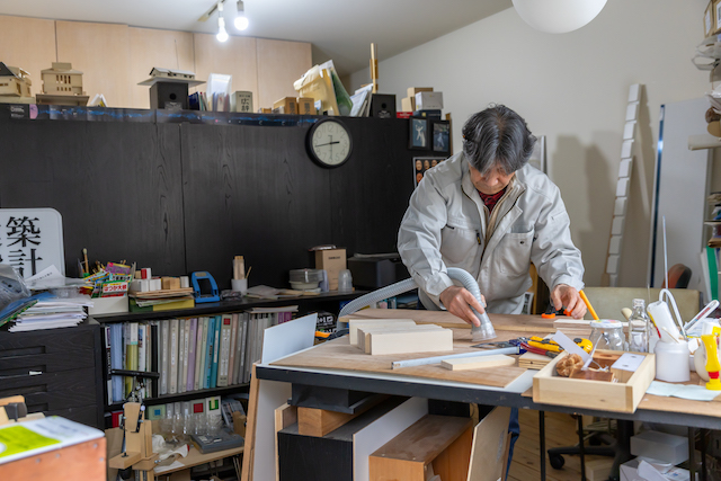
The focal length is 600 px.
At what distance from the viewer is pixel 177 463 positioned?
2.61 metres

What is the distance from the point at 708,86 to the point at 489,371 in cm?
312

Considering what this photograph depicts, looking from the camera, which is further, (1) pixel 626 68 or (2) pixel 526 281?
(1) pixel 626 68

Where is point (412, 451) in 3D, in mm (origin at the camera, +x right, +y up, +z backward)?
(133, -534, -1531)

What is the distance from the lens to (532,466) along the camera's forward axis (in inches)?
115

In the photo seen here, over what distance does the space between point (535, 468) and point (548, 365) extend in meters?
1.91

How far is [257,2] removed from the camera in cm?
497

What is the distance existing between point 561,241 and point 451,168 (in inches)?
19.2

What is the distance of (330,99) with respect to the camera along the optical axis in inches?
148

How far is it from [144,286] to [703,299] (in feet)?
9.54

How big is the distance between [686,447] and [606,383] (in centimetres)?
174

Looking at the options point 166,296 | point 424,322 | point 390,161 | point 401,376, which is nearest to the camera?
point 401,376

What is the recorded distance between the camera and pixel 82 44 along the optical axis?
211 inches

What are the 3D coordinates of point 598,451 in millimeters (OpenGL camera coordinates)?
(1119, -990, -2836)

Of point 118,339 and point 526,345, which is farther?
point 118,339

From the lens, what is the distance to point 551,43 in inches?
186

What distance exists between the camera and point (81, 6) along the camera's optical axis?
196 inches

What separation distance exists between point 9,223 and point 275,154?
1.39 m

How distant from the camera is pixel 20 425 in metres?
0.98

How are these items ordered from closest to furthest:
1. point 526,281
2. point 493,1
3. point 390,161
point 526,281, point 390,161, point 493,1

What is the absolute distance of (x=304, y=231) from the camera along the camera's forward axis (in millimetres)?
3576

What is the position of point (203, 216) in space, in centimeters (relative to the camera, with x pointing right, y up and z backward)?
(-86, 13, -329)
